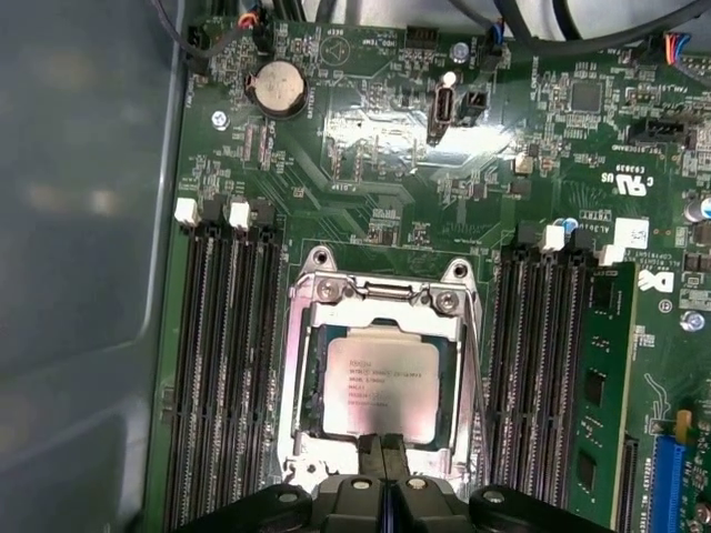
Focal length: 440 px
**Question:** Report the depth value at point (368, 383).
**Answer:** 17.0 cm.

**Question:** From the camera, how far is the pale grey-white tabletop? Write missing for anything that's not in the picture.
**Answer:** missing

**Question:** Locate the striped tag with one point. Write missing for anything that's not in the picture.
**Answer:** missing

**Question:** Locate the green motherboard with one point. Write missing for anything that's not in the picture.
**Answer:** (378, 146)

